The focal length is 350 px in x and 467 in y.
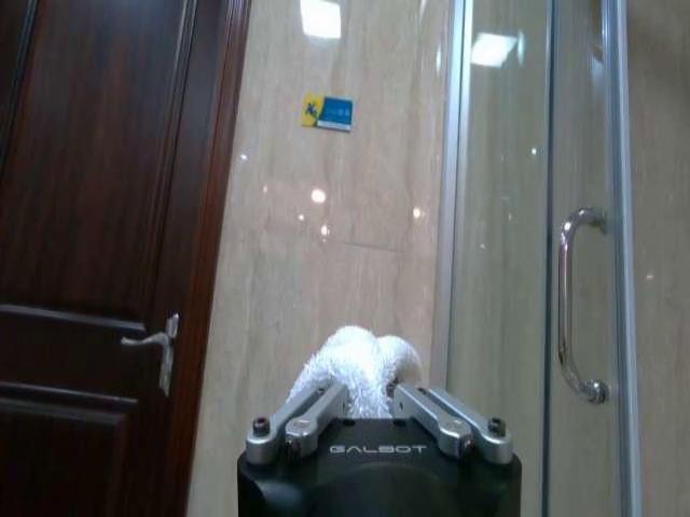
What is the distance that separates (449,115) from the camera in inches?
34.75

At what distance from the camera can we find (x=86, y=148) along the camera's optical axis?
0.94 meters

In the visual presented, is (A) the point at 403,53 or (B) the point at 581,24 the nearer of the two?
(B) the point at 581,24

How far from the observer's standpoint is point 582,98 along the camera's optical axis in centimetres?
43.6

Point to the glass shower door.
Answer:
(535,268)

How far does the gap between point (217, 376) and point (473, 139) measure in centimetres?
74.4

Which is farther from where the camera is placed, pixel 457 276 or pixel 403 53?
pixel 403 53

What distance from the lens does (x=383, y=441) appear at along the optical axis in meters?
0.14

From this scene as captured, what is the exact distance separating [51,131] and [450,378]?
3.732 feet

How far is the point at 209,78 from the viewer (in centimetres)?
96.9

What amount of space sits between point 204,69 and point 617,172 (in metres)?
0.97

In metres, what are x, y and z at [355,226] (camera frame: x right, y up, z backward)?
(0.015, 0.068, -0.846)

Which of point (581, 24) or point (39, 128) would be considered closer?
point (581, 24)

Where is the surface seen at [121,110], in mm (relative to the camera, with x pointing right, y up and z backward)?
(-625, 316, -950)

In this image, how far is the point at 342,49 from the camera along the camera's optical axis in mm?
904

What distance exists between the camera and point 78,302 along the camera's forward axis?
2.922ft

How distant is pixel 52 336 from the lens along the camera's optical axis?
2.884 ft

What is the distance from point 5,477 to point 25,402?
0.13 meters
